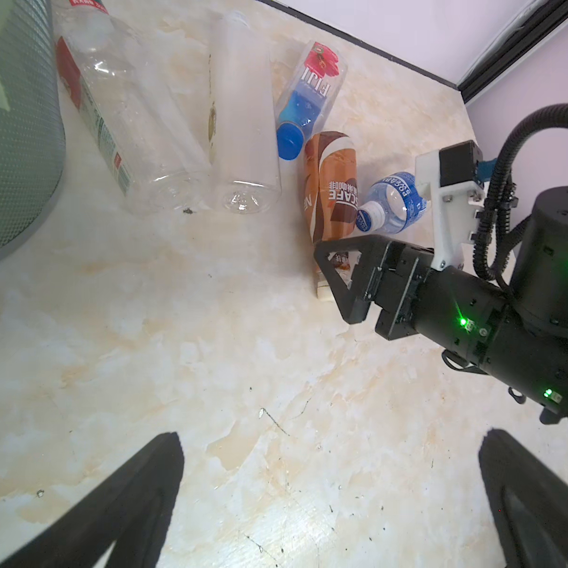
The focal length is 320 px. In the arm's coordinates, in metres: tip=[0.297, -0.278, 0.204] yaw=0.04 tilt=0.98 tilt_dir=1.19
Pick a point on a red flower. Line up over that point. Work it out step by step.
Red flower: pixel (322, 60)
Where the gripper would land: (194, 429)
Offset right in the picture: about 0.073 m
Offset up in the picture: about 0.362 m
Picture right, in the arm's axes = (cos(yaw), sin(yaw)) = (cos(0.04), sin(0.04)) = (0.999, 0.040)
Picture up, in the arm's axes = (-sin(yaw), cos(yaw)) = (-0.040, 0.999)
Move = offset right * picture right + offset up * picture up = 0.073 * (0.999, 0.040) + 0.362 * (-0.040, 0.999) = (0.058, 0.365) m
New position = tip + move = (0.297, -0.278) + (0.058, 0.365) = (0.355, 0.087) m
Length of the move = sqrt(0.058^2 + 0.365^2) = 0.370 m
Lined up to begin with (within 0.02 m)? 0.370 >= 0.02, so no
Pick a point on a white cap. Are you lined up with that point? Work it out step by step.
White cap: pixel (369, 219)
Where the gripper would land: (194, 429)
Offset right in the picture: about 0.146 m
Offset up in the picture: about 0.194 m
Picture right, in the arm's axes = (cos(yaw), sin(yaw)) = (cos(0.04), sin(0.04)) = (0.999, 0.040)
Picture up, in the arm's axes = (-sin(yaw), cos(yaw)) = (-0.040, 0.999)
Move = offset right * picture right + offset up * picture up = 0.146 * (0.999, 0.040) + 0.194 * (-0.040, 0.999) = (0.138, 0.200) m
New position = tip + move = (0.297, -0.278) + (0.138, 0.200) = (0.435, -0.078) m
Length of the move = sqrt(0.138^2 + 0.200^2) = 0.243 m
Lined up (within 0.02 m)? 0.243 >= 0.02, so no
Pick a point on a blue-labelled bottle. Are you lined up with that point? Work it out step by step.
Blue-labelled bottle: pixel (394, 206)
Where the gripper would land: (194, 429)
Offset right in the picture: about 0.175 m
Offset up in the picture: about 0.215 m
Picture right, in the arm's axes = (cos(yaw), sin(yaw)) = (cos(0.04), sin(0.04)) = (0.999, 0.040)
Picture up, in the arm's axes = (-sin(yaw), cos(yaw)) = (-0.040, 0.999)
Move = offset right * picture right + offset up * picture up = 0.175 * (0.999, 0.040) + 0.215 * (-0.040, 0.999) = (0.166, 0.222) m
New position = tip + move = (0.297, -0.278) + (0.166, 0.222) = (0.463, -0.056) m
Length of the move = sqrt(0.166^2 + 0.222^2) = 0.277 m
Lined up (within 0.02 m)? 0.277 >= 0.02, so no
